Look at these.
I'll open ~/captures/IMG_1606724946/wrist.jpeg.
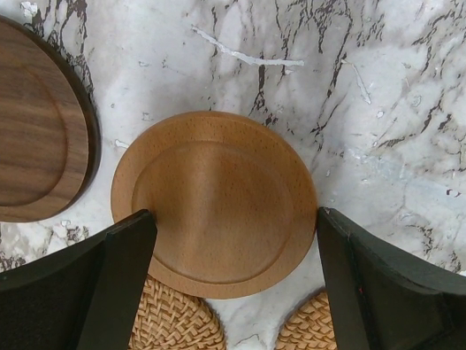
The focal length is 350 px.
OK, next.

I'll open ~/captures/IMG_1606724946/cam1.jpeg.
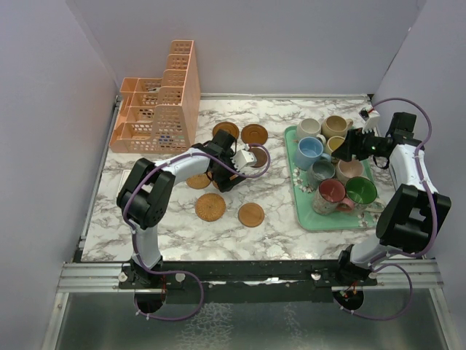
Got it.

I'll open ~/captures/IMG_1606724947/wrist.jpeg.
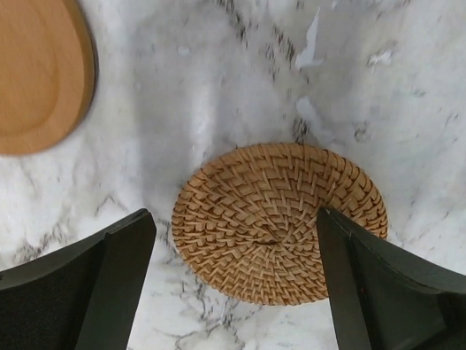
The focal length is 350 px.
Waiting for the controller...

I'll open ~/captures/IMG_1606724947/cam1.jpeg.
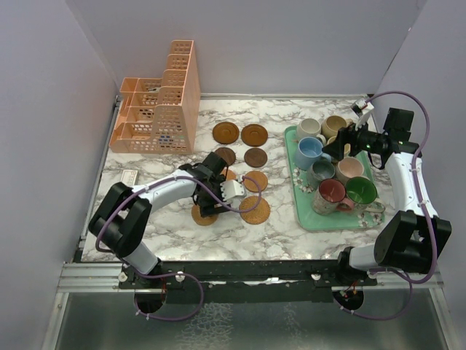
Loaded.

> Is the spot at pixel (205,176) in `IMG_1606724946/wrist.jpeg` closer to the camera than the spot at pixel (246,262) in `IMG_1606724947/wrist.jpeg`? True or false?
true
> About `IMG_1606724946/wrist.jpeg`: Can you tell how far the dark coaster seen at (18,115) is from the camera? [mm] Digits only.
142
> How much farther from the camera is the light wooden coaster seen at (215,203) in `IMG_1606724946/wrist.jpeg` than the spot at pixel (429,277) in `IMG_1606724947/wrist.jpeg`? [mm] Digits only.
72
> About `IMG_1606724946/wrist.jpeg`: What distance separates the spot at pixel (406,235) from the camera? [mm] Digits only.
152
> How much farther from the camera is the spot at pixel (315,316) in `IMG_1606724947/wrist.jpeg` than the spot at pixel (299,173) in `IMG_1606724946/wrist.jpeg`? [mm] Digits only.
60
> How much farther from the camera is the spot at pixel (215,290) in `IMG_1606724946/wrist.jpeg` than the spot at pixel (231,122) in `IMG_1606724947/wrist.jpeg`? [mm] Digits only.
24
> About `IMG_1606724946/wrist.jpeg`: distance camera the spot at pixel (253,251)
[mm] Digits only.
151
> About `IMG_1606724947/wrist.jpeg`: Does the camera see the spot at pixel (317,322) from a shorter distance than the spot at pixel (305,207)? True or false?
false
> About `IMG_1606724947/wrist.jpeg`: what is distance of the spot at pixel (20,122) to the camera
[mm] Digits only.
142
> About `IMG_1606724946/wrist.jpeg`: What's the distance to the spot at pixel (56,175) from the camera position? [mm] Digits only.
151
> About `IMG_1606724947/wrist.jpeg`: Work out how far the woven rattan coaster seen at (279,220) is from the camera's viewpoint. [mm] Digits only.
153
